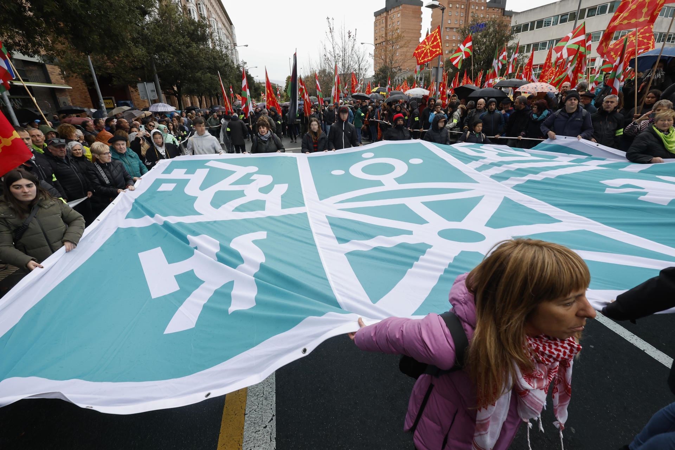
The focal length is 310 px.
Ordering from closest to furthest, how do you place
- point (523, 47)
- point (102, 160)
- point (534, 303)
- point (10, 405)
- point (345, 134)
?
point (534, 303), point (10, 405), point (102, 160), point (345, 134), point (523, 47)

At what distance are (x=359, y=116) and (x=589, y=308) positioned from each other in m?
13.7

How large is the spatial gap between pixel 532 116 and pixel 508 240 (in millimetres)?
7801

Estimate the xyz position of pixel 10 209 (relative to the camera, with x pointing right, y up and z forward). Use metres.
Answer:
(-3.23, 0.15, 3.03)

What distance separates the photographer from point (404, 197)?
3.87 meters

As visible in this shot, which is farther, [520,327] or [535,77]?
[535,77]

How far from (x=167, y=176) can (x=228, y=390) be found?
4.00 m

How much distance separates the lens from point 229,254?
9.36ft

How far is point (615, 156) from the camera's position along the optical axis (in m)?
4.64

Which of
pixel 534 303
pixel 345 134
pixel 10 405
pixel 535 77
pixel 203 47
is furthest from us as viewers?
pixel 203 47

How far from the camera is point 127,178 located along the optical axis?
5258mm

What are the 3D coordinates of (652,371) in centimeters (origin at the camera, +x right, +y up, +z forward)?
(287, -133, 279)

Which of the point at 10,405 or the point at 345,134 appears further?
the point at 345,134

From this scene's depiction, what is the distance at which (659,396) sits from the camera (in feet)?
8.40

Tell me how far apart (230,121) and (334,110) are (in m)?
5.71

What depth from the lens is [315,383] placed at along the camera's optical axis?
2850 millimetres

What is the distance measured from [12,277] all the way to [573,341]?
715 cm

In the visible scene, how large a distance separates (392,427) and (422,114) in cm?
1104

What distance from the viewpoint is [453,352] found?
3.92ft

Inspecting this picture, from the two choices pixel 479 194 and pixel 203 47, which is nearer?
pixel 479 194

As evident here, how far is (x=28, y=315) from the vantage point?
223 centimetres

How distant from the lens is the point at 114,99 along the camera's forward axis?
97.3 feet

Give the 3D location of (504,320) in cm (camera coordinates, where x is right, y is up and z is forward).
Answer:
(61, -35, 112)
